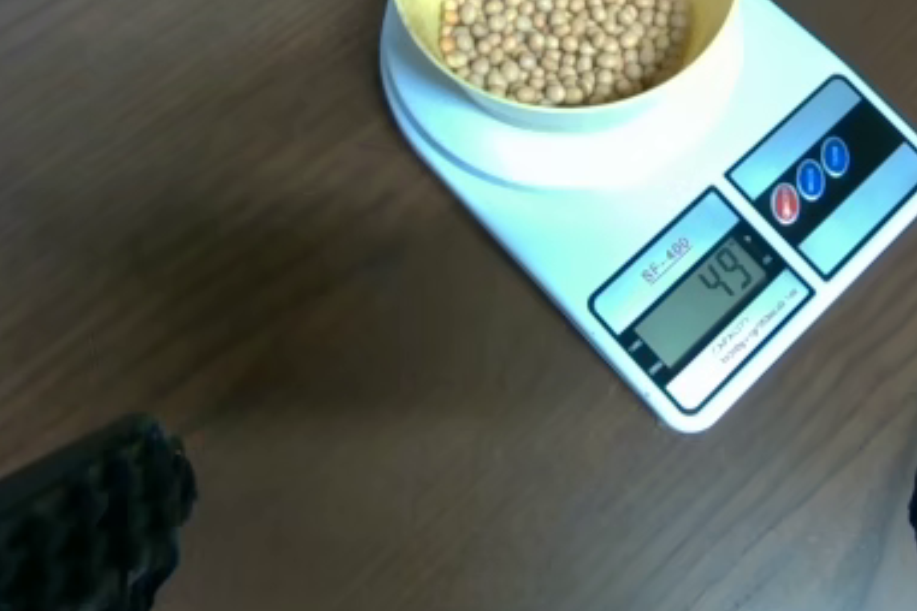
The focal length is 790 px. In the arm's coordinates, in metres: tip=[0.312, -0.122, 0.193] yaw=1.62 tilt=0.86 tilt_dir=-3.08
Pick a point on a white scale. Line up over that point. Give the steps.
White scale: at (691, 222)
Spot straight below the gripper: (562, 505)
Offset right in the image ≈ 0.048 m
Offset up in the image ≈ 0.098 m
Image right, in the arm's axes = (cos(yaw), sin(yaw)) = (cos(1.62), sin(1.62)) = (-0.049, 0.999)
Image up, in the arm's axes = (-sin(yaw), cos(yaw)) = (-0.999, -0.049)
Move = offset right × image right + offset up × image up = 0.048 × (-0.049, 0.999) + 0.098 × (-0.999, -0.049) = (-0.100, 0.043) m
Goal = tip + move = (0.312, -0.122) + (-0.100, 0.043) = (0.212, -0.079) m
Length of the move = √((-0.100)² + 0.043²) = 0.109 m
Already lined up (within 0.02 m)? 0.109 ≥ 0.02, so no
